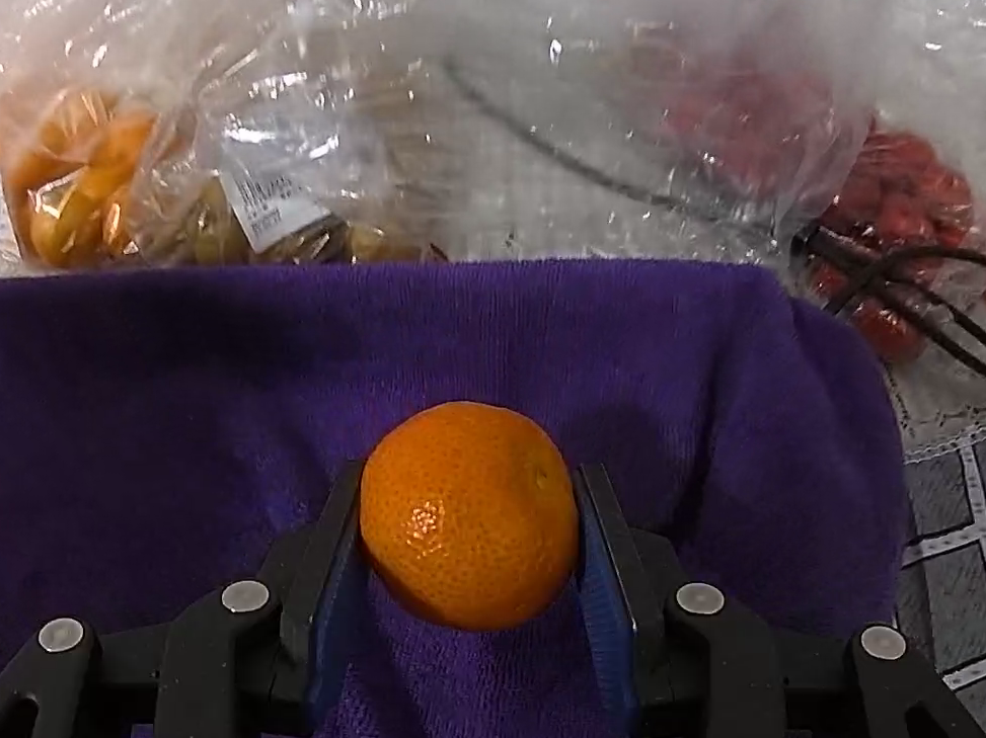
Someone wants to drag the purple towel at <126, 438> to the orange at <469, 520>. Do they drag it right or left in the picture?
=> right
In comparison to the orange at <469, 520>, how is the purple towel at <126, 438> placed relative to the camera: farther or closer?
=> farther
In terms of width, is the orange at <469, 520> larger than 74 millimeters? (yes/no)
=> no
